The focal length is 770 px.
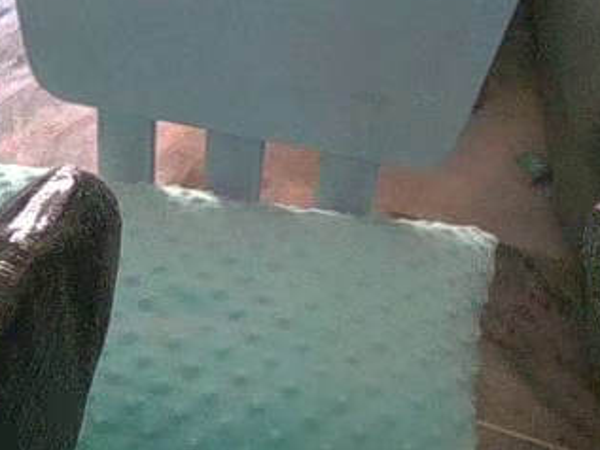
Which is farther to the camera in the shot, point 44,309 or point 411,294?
point 411,294

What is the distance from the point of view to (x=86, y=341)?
9.2 centimetres

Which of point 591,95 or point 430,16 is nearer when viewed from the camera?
point 430,16

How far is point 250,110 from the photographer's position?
59.2 centimetres

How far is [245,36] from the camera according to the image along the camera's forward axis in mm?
558

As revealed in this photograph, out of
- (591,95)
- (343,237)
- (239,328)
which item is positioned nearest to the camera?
(239,328)

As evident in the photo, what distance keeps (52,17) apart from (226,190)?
0.189m

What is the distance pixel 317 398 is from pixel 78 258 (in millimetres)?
380

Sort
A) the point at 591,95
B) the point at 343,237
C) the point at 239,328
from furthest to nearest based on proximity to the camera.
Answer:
the point at 591,95 → the point at 343,237 → the point at 239,328

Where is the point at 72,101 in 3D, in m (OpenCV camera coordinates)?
(-0.182, -0.101, 0.617)

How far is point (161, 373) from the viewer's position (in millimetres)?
453

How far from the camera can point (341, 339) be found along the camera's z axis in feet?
1.571

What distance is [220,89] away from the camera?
1.925 feet

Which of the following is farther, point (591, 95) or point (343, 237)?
point (591, 95)

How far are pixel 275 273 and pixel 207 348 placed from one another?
0.244 feet

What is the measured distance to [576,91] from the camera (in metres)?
0.947

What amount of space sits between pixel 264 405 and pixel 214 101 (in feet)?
0.819

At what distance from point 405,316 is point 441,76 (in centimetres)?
17.4

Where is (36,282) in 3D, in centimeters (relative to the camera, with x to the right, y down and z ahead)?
(-2.5, 0.5, 7.4)

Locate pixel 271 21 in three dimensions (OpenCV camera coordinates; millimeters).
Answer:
(-20, -147, 548)

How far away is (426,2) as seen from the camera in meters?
0.521

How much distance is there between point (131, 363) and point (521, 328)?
74.1 centimetres

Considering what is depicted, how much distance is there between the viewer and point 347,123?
1.915 feet
